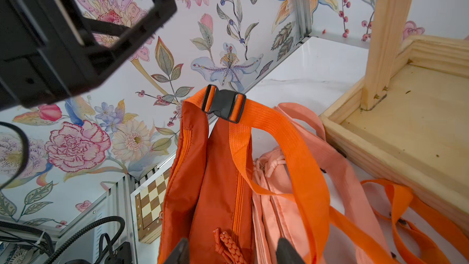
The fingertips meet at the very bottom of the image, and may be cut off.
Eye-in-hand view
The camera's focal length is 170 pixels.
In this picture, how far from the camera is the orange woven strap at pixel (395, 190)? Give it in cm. 21.8 cm from the camera.
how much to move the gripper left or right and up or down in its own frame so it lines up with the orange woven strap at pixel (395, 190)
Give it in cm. Move the gripper 20.3 cm right and 5.2 cm down.
